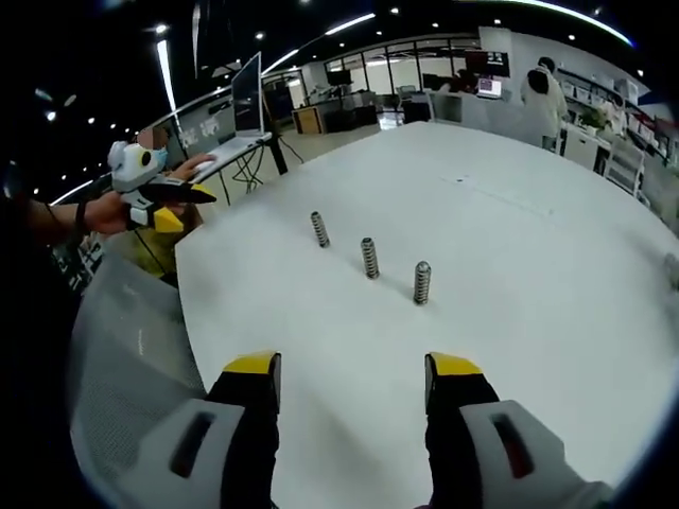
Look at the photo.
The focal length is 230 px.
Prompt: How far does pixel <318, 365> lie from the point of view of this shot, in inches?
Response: Maybe 8.4 inches.

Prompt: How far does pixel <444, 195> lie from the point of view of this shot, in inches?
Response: Maybe 15.8 inches.

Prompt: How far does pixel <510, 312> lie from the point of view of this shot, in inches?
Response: Maybe 8.1 inches.

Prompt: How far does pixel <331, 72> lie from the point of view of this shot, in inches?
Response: Maybe 144.1 inches.

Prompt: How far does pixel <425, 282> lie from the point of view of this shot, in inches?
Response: Maybe 8.7 inches.

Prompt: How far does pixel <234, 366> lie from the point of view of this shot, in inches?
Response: Maybe 3.4 inches.

